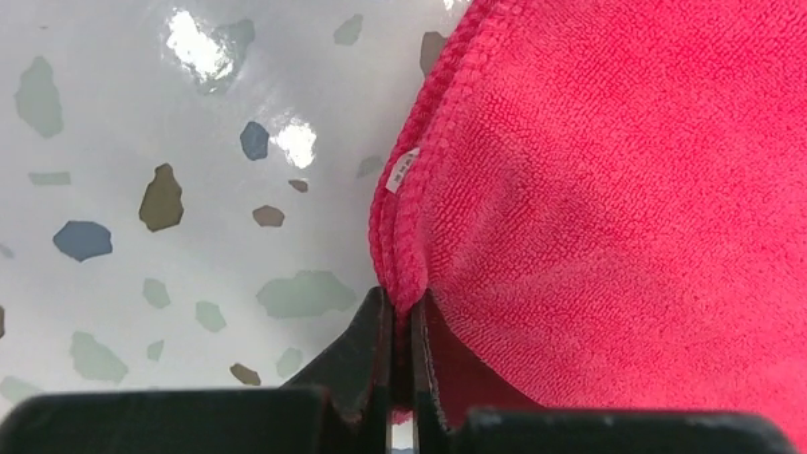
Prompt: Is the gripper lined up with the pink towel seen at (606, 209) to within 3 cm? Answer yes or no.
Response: No

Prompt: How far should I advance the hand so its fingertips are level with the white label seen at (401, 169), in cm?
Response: Approx. 1.2 cm

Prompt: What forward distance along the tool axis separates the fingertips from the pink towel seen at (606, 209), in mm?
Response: Approx. 10 mm

